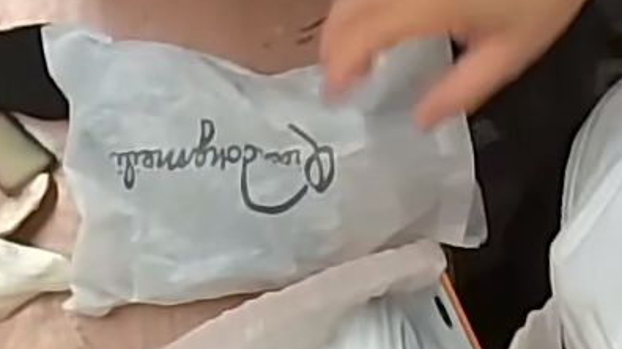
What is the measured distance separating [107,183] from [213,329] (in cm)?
12.1

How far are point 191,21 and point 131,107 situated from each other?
15.0 cm

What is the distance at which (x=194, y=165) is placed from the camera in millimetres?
552

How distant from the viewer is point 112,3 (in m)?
0.679

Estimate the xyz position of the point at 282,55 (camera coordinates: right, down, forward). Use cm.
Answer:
(-2.2, -9.0, 66.5)

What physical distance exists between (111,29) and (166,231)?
0.622 feet

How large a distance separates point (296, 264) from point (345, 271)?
33mm

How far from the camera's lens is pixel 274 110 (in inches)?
20.37

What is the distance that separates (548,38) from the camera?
43.8 cm

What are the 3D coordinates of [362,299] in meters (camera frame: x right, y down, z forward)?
(0.031, 0.075, 0.537)

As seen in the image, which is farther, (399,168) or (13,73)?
(13,73)

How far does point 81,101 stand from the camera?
1.829ft

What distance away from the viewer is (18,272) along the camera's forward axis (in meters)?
0.577

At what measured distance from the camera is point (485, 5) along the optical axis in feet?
1.390

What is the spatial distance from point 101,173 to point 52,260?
0.070 meters

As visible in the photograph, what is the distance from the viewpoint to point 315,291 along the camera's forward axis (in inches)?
21.21

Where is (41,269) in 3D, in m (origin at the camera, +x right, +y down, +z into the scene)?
(-0.180, 0.063, 0.582)

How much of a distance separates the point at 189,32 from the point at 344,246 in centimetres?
22.7

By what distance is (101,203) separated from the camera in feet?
1.887
